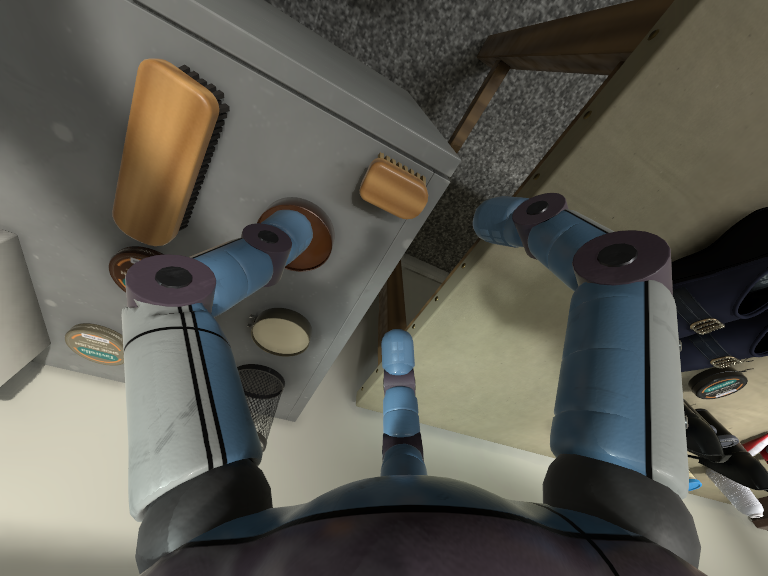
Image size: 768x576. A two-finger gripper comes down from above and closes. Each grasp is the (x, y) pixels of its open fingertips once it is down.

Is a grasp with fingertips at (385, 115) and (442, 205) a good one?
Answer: No

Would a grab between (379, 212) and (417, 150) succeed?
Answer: Yes

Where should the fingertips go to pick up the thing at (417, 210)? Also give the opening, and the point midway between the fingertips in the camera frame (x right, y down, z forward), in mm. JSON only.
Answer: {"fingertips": [[349, 154], [431, 209]], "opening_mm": 88, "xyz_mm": [8, -92, 254]}

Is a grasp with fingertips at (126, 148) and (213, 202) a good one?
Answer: Yes

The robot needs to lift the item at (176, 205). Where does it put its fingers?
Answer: [[123, 136], [224, 187]]

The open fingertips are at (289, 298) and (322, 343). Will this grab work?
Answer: No

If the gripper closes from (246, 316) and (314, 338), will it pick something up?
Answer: Yes

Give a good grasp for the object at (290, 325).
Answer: [[246, 317], [314, 338]]

